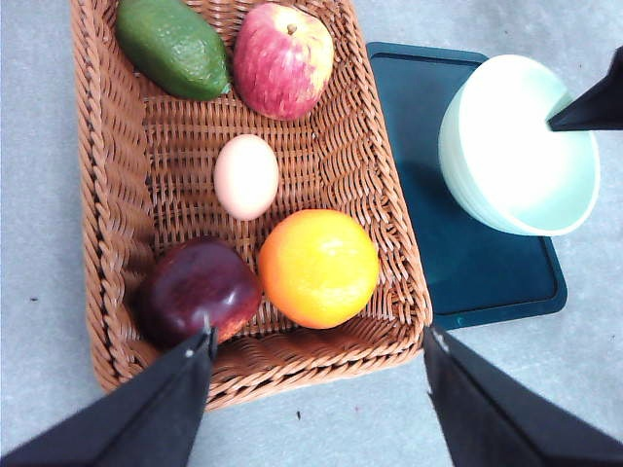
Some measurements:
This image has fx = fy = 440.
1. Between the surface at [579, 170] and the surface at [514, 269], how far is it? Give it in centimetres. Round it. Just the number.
10
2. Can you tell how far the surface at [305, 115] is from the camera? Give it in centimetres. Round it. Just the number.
36
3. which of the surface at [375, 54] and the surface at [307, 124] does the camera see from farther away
surface at [375, 54]
